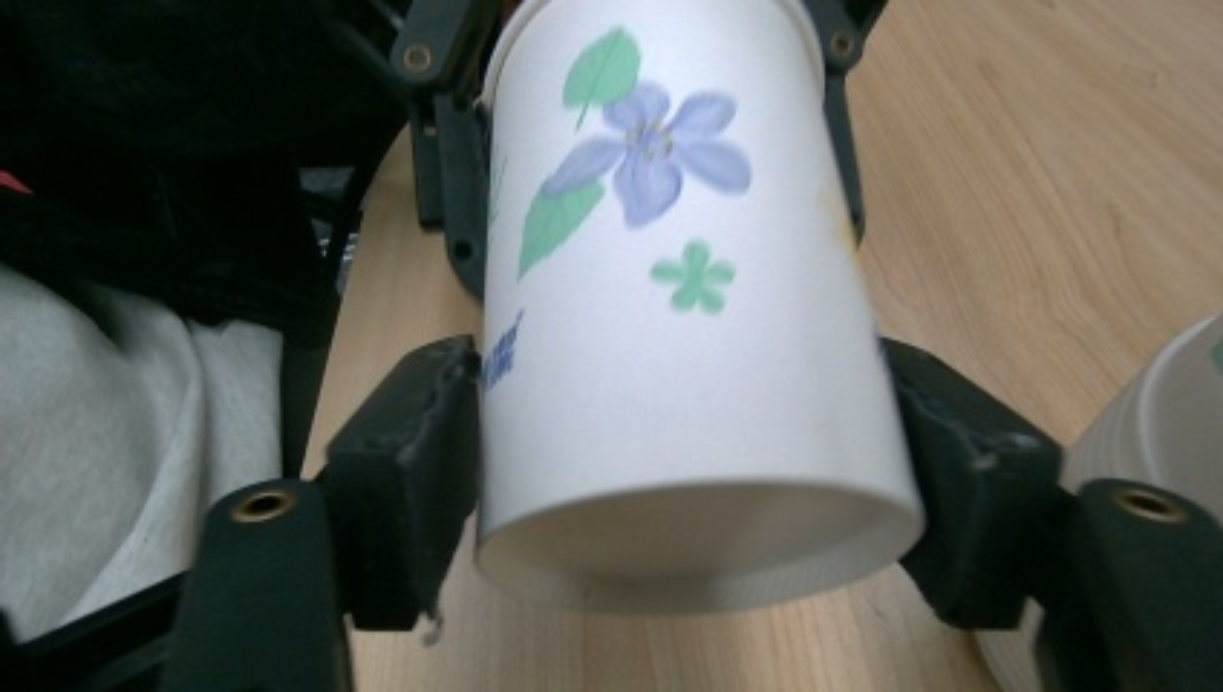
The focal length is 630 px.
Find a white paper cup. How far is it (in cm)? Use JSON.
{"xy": [699, 482], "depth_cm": 6.3}
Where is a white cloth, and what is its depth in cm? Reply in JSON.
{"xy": [137, 390], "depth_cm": 29.6}
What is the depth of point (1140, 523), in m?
0.062
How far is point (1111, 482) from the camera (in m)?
0.068
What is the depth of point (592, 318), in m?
0.073
